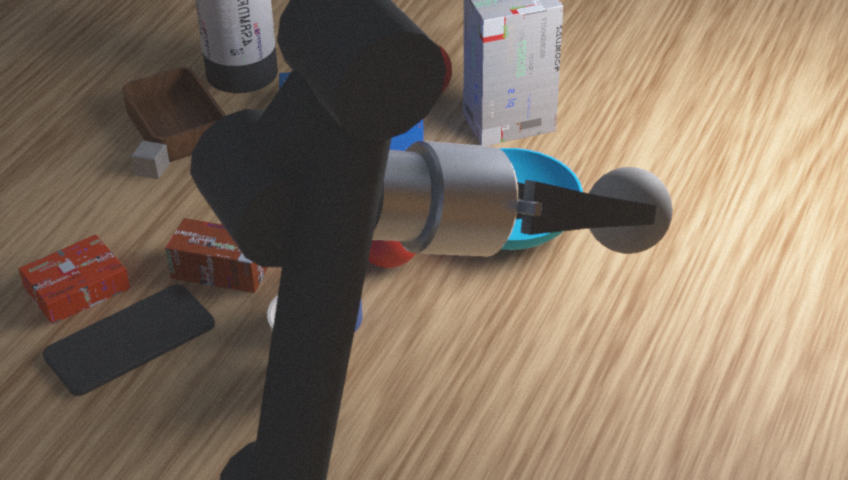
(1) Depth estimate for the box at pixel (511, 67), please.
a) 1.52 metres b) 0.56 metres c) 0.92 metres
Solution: a
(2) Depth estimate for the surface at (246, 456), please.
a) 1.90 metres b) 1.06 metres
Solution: b
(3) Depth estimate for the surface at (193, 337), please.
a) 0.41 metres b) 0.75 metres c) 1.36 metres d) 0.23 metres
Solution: c
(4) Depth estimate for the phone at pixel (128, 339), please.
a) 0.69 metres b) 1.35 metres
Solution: b
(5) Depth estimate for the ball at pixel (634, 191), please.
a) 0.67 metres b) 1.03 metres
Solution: b
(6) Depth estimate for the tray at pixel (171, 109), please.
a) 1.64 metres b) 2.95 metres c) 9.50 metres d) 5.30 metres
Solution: a
